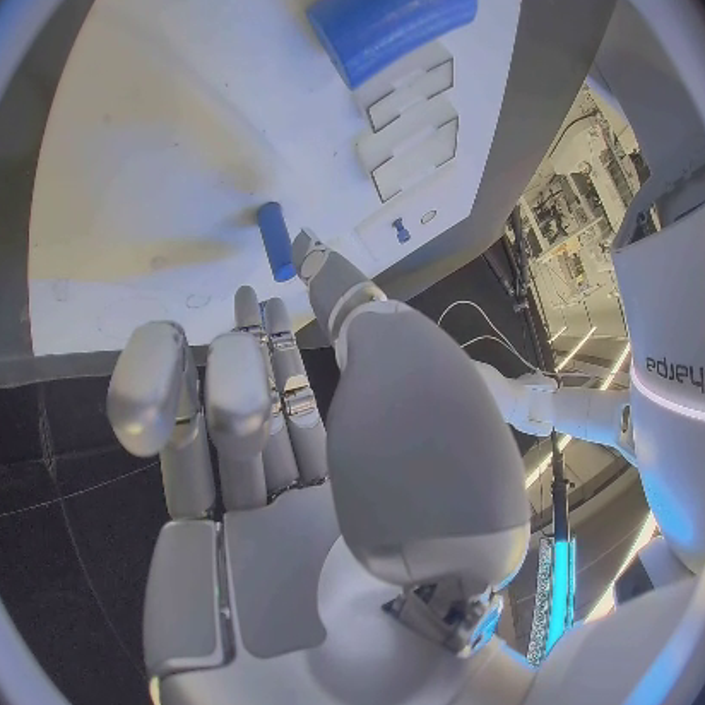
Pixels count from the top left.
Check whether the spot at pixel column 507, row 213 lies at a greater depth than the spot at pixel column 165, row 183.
Yes
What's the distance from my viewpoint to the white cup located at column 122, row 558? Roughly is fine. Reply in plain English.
I don't see the white cup anywhere in the frame.
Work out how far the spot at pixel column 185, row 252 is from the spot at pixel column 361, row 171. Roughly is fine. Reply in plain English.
About 5 inches, straight-line.
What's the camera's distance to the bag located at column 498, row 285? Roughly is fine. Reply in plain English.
I don't see the bag anywhere in the frame.
